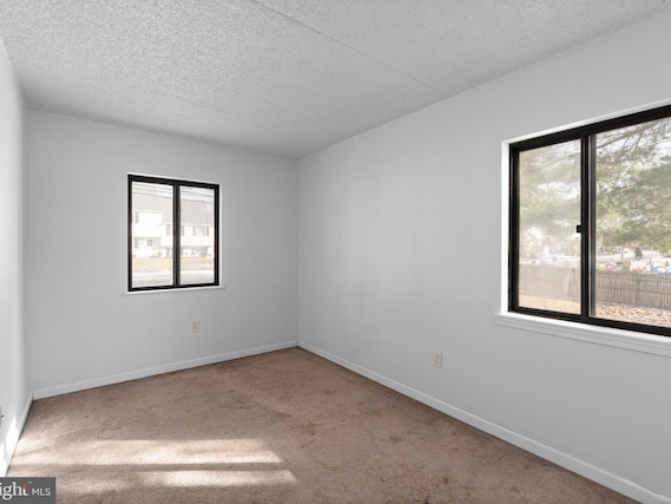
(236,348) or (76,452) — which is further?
(236,348)

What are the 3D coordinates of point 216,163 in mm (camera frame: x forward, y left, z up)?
(4252, 1343, 1003)

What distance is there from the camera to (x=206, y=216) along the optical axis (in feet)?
14.1

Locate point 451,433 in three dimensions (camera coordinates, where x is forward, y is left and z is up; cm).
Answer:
(258, -82, -129)

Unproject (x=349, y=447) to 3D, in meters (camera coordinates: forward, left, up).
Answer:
(2.44, -0.10, -1.29)

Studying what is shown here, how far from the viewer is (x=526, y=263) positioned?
256 centimetres

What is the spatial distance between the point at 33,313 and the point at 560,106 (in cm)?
438

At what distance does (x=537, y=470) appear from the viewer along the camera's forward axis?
214cm

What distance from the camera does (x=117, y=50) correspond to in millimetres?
2307

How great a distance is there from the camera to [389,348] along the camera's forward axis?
3480mm

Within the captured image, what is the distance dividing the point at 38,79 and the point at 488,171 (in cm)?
328

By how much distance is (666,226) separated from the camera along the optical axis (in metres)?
1.89

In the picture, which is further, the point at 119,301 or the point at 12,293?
the point at 119,301

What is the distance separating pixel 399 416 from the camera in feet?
9.42

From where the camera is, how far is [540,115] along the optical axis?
2.31 meters

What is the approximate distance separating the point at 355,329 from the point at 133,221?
2.54 m

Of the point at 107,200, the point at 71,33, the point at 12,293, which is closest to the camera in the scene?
the point at 71,33

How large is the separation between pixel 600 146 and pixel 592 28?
2.13 ft

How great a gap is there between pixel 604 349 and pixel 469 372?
3.13 feet

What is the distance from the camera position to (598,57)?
80.1 inches

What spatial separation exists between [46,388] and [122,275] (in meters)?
1.13

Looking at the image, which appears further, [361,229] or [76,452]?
[361,229]

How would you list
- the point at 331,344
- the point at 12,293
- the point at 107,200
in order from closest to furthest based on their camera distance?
the point at 12,293, the point at 107,200, the point at 331,344
